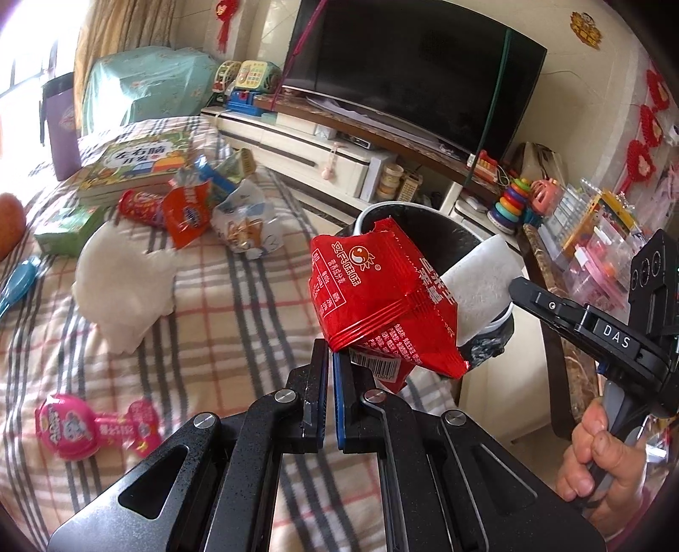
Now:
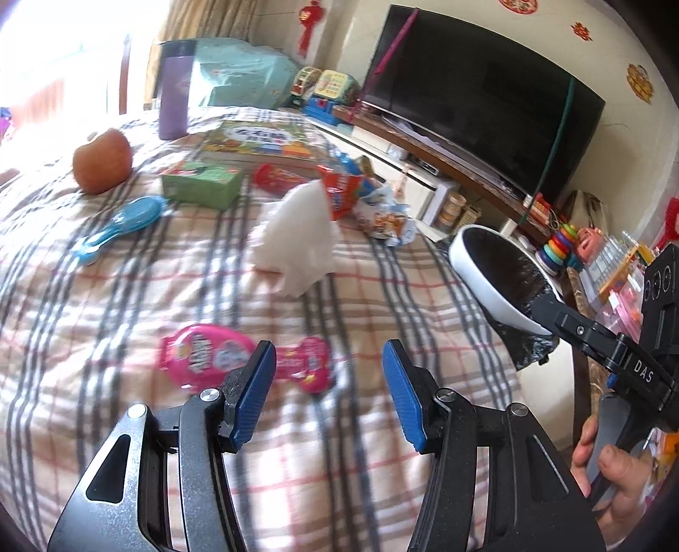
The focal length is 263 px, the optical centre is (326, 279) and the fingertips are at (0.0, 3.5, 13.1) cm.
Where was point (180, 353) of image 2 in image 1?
[43, 425]
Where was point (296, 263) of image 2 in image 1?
[117, 317]
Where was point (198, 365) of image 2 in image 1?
[55, 436]
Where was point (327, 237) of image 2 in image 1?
[148, 277]
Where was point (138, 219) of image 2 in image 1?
[19, 287]
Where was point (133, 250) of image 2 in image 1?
[19, 320]
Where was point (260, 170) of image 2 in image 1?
[122, 199]
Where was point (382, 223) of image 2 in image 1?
[233, 235]
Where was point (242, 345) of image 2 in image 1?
[79, 415]
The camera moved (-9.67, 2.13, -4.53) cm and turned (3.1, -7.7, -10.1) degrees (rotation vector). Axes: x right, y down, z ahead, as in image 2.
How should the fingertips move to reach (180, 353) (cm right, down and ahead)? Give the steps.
Same point in image 1: (43, 425)
Lens distortion: too large to triangulate
Depth ≈ 12.9 cm
Right of the camera ≈ -8.3 cm
Down from the camera ≈ 4.2 cm
Offset = (right, down, depth) - fingertips = (-8.3, 4.2, 12.9) - (0.0, 3.5, 13.1) = (-8.3, 0.7, -0.2) cm
Between the fingers? no
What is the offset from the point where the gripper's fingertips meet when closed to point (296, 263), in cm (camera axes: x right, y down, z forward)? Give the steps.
Same point in image 1: (117, 317)
Lens distortion: too large to triangulate
Depth ≈ 18.1 cm
Right of the camera = (x - centre x) · depth / focal length = (296 - 326) · 18.1 / 263 = -2.1 cm
Down from the camera = (y - centre y) · depth / focal length = (263 - 279) · 18.1 / 263 = -1.1 cm
Offset = (right, down, depth) - fingertips = (-2.1, -1.1, 18.1) - (0.0, 3.5, 13.1) = (-2.1, -4.6, 5.0) cm
Between the fingers? no
